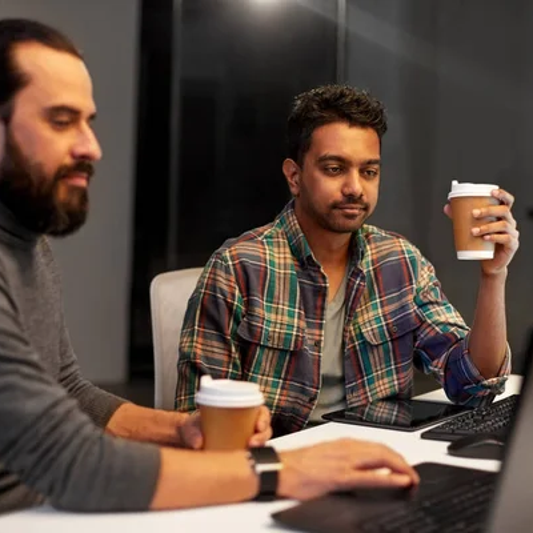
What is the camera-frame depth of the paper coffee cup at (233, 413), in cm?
126.5
